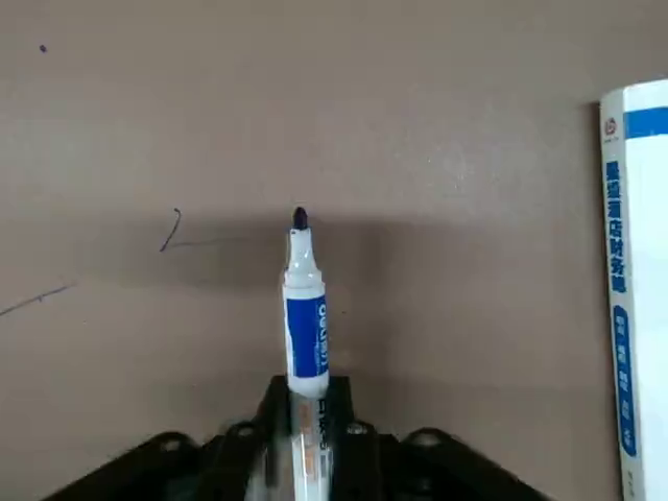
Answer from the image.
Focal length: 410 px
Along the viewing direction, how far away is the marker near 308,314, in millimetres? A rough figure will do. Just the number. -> 134
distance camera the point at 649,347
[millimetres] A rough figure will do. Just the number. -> 147
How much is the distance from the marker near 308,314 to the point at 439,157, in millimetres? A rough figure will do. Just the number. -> 82
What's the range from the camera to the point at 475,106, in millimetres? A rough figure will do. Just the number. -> 157
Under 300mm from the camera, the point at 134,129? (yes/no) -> yes
